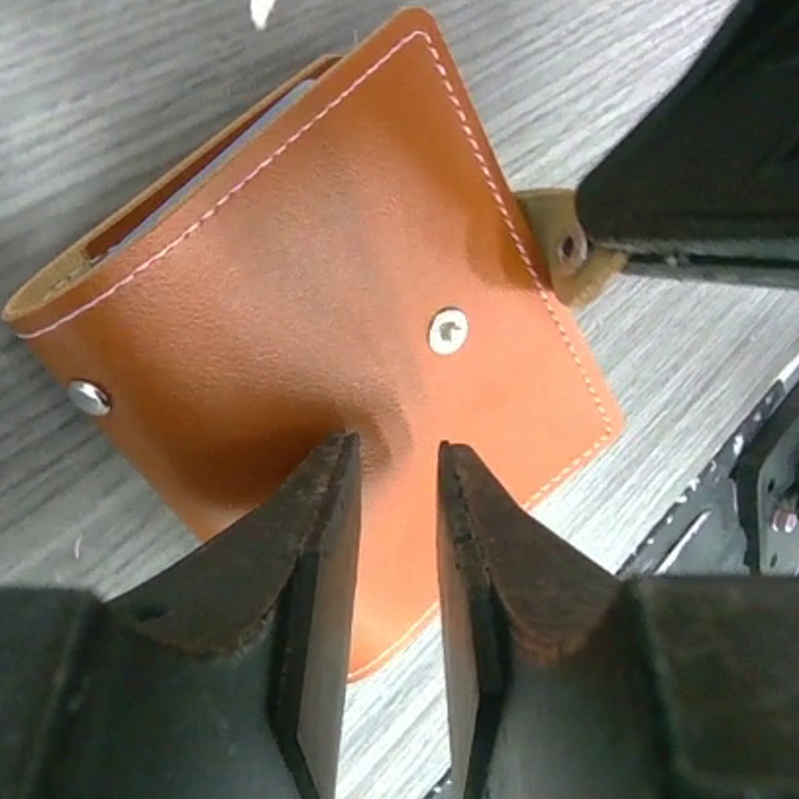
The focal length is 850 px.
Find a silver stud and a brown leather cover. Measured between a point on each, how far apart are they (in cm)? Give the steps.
Silver stud: pixel (91, 401), depth ≈ 12.0 cm
Brown leather cover: pixel (242, 326), depth ≈ 12.6 cm
Gap in the image plane ≈ 2.3 cm
Depth gap = 12.6 - 12.0 = 0.6 cm
Straight-line distance = sqrt(gap in the image plane^2 + depth gap^2) = sqrt(2.3^2 + 0.6^2) = 2.4 cm
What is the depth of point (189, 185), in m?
0.121
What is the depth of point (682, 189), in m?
0.133
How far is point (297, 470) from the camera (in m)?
0.127
